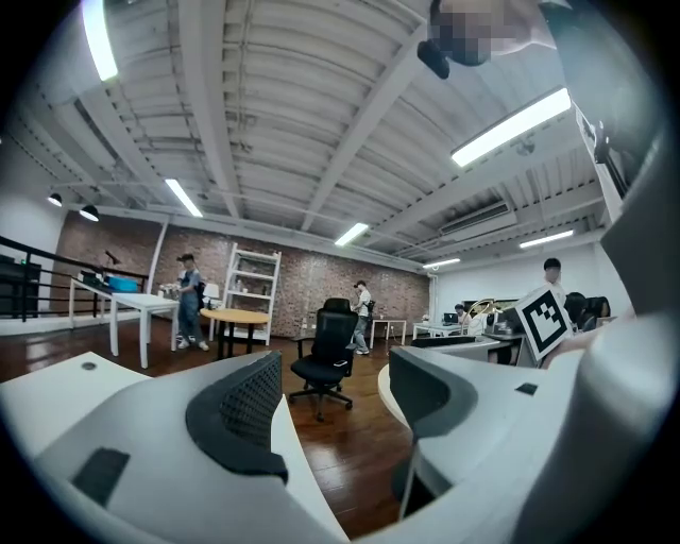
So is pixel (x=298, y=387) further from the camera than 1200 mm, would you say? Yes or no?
yes
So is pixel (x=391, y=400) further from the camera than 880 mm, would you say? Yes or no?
no
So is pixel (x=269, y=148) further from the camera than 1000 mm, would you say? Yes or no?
yes
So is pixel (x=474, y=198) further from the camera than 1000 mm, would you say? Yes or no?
yes
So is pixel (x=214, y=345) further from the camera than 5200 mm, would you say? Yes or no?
no
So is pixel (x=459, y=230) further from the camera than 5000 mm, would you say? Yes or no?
no
